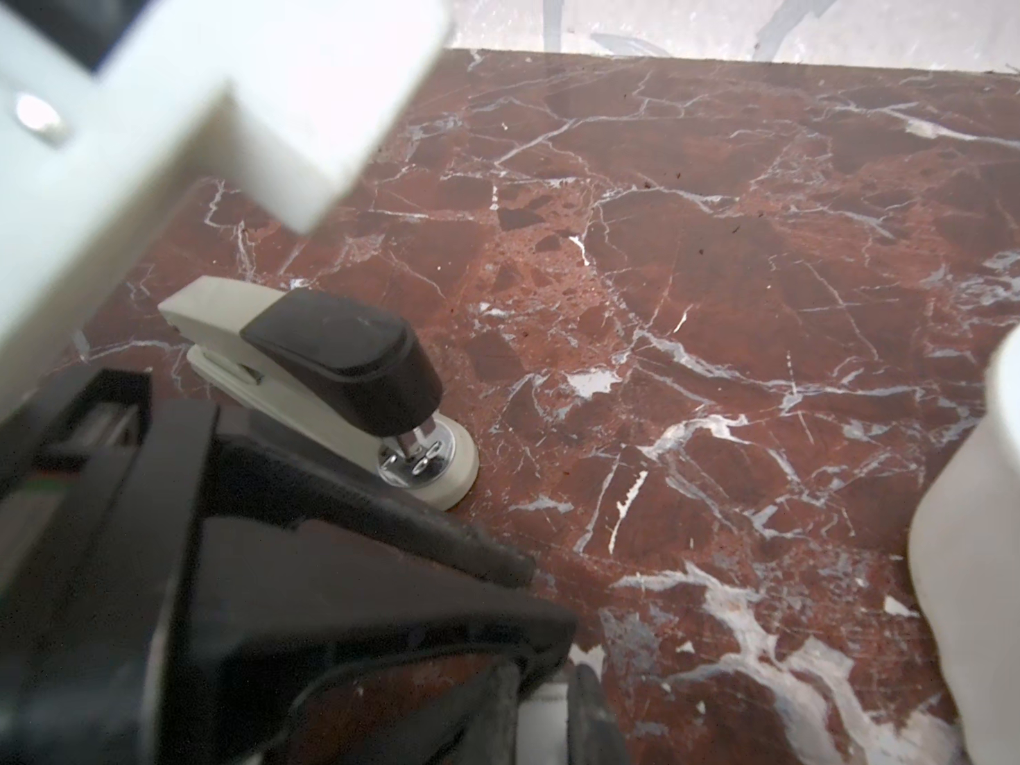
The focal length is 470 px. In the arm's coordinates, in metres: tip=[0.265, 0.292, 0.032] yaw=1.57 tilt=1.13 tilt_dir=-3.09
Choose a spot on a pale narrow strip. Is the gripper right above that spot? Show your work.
Pale narrow strip: pixel (541, 750)
Going straight down, the gripper lands at: (530, 687)
Offset right in the picture ≈ 0.002 m
Offset up in the picture ≈ -0.010 m
Picture right, in the arm's axes = (cos(yaw), sin(yaw)) = (cos(1.57), sin(1.57)) = (0.001, 1.000)
Picture up, in the arm's axes = (-sin(yaw), cos(yaw)) = (-1.000, 0.001)
Move = offset right · picture right + offset up · picture up = 0.002 · (0.001, 1.000) + (-0.010) · (-1.000, 0.001) = (0.010, 0.002) m
Target = tip + move = (0.265, 0.292) + (0.010, 0.002) = (0.275, 0.294) m
Length of the move = √(0.010² + 0.002²) = 0.010 m
Lined up (within 0.02 m)? 0.010 < 0.02, so yes
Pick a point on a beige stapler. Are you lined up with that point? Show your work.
Beige stapler: pixel (320, 381)
Going straight down, the gripper lands at: (530, 687)
Offset right in the picture ≈ -0.058 m
Offset up in the picture ≈ 0.072 m
Picture right, in the arm's axes = (cos(yaw), sin(yaw)) = (cos(1.57), sin(1.57)) = (0.001, 1.000)
Picture up, in the arm's axes = (-sin(yaw), cos(yaw)) = (-1.000, 0.001)
Move = offset right · picture right + offset up · picture up = -0.058 · (0.001, 1.000) + 0.072 · (-1.000, 0.001) = (-0.072, -0.058) m
Target = tip + move = (0.265, 0.292) + (-0.072, -0.058) = (0.193, 0.234) m
Length of the move = √((-0.072)² + (-0.058)²) = 0.092 m
Lined up (within 0.02 m)? 0.092 ≥ 0.02, so no
